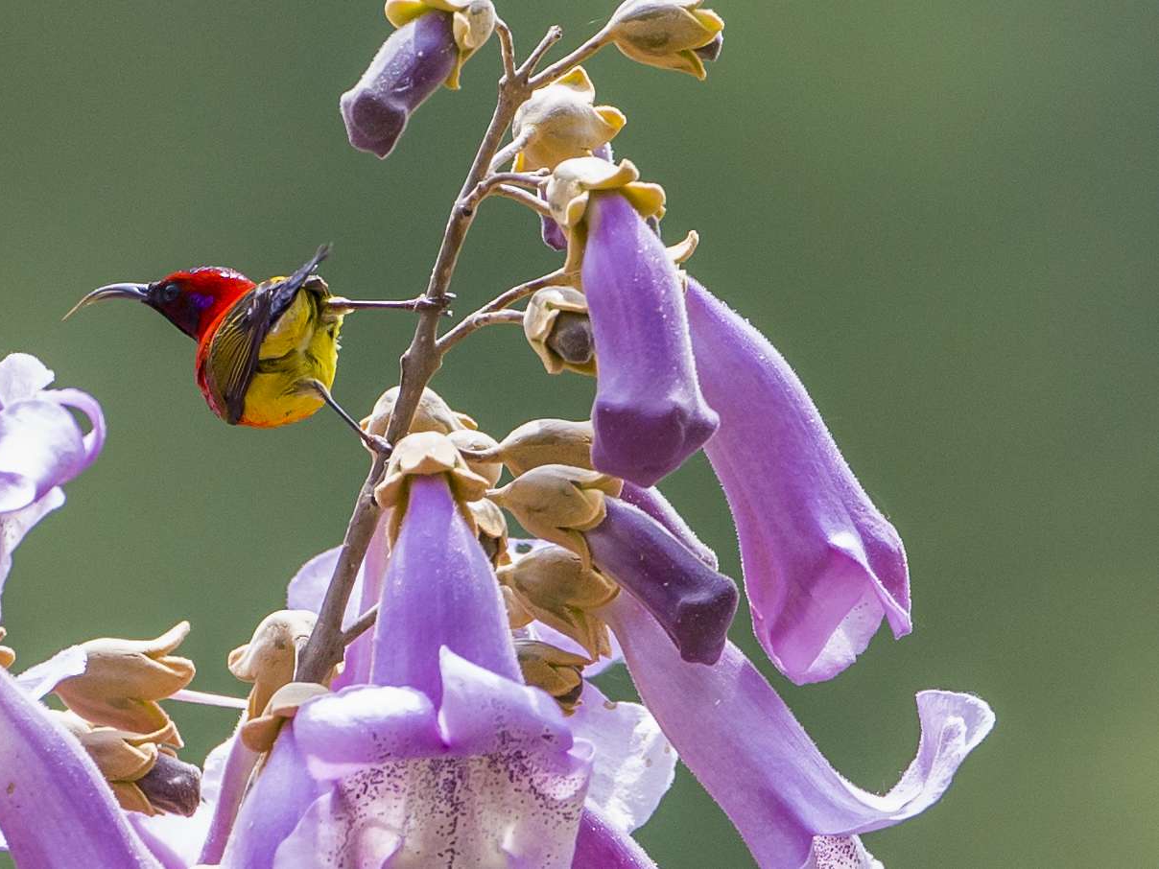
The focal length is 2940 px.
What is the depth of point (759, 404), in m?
0.392
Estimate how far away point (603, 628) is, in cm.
40.0
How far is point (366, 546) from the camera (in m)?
0.396
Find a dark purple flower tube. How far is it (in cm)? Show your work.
Position in the image: (793, 505)
Edge pixels: (693, 280), (854, 657)
Apparent span = sqrt((854 - 693)^2 + (657 - 280)^2) = 410 px
True span ≈ 5.5 cm
Depth = focal length * true span / apparent span = 2940 * 5.5 / 410 = 39.4 cm
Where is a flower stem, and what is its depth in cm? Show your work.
Position in the image: (415, 370)
Edge pixels: (311, 679), (553, 29)
Apparent span = sqrt((553 - 311)^2 + (679 - 29)^2) = 694 px
True span ≈ 9.3 cm
Depth = focal length * true span / apparent span = 2940 * 9.3 / 694 = 39.4 cm
